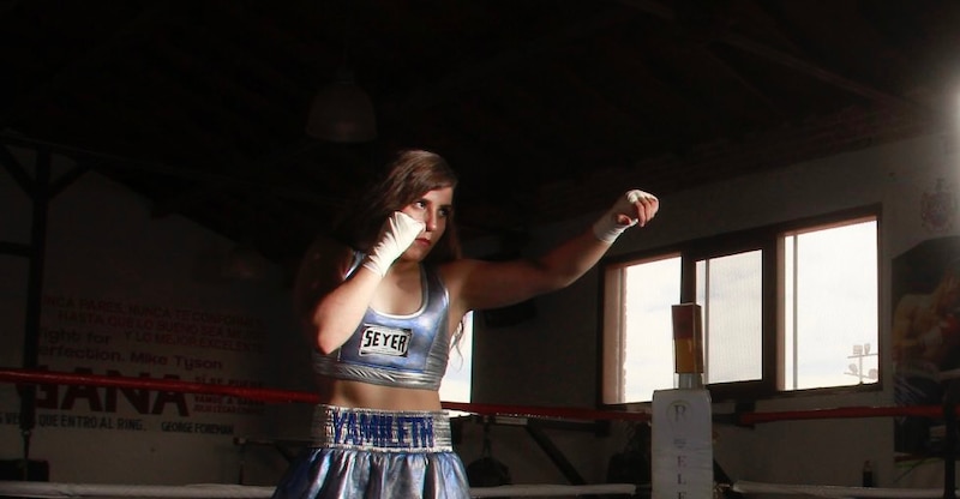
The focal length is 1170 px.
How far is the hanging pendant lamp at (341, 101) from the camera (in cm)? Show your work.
Endpoints: (342, 68), (342, 143)
True span ~ 30.4 cm
Apparent span = 143 - 68 = 75 px
Distance = focal length * true span / apparent span = 1170 * 30.4 / 75 = 474.2 cm
